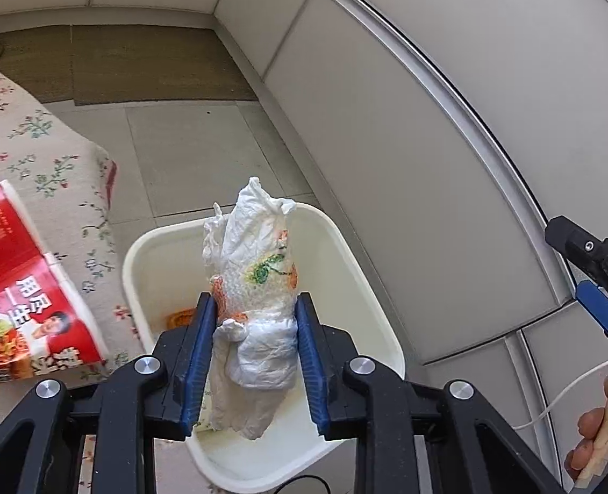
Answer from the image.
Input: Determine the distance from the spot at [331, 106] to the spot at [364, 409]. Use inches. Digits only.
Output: 24.3
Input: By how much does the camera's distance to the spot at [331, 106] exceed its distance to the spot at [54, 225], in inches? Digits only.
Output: 15.8
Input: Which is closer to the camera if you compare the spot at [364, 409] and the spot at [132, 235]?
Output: spot at [364, 409]
